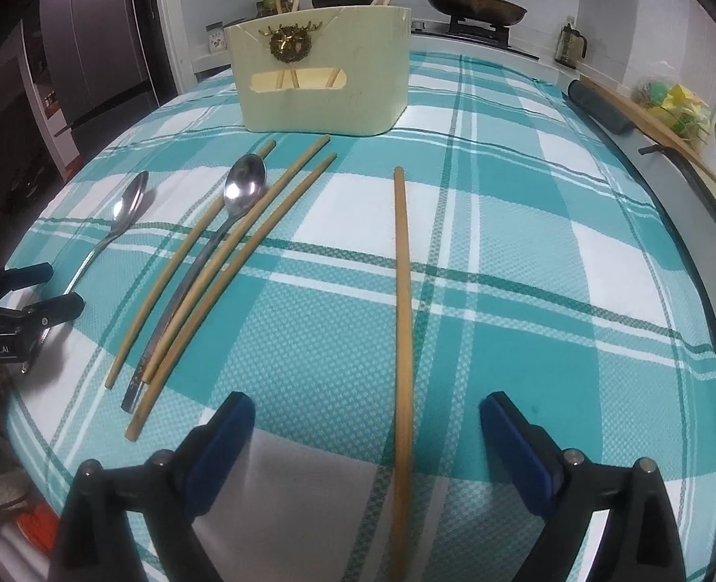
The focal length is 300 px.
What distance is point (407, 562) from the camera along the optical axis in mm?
70

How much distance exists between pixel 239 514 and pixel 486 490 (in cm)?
9.3

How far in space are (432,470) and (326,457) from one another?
1.54 inches

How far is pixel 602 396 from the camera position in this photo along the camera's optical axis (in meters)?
0.099

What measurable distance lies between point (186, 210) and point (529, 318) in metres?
0.231

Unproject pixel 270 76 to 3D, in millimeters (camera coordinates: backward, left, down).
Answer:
(-208, 78, -193)

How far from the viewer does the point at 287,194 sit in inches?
7.56

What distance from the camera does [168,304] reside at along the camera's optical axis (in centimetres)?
13.9

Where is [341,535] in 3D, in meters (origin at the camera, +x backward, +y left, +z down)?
(-0.078, 0.006, 0.084)

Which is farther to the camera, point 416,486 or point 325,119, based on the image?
point 325,119

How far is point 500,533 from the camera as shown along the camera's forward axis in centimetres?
7.3

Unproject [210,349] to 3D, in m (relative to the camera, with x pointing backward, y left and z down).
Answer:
(-0.125, 0.069, 0.026)

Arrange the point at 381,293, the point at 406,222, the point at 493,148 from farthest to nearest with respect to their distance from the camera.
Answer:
1. the point at 493,148
2. the point at 406,222
3. the point at 381,293

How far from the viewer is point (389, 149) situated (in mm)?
224

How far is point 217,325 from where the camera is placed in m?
0.132

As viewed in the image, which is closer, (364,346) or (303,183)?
(364,346)

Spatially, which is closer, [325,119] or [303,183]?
[303,183]

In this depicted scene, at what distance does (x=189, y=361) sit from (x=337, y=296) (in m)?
0.077

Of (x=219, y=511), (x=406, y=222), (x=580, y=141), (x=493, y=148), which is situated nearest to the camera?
(x=219, y=511)

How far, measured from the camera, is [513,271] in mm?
145

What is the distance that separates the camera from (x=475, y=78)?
41.2cm

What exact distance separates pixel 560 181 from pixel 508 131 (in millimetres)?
95
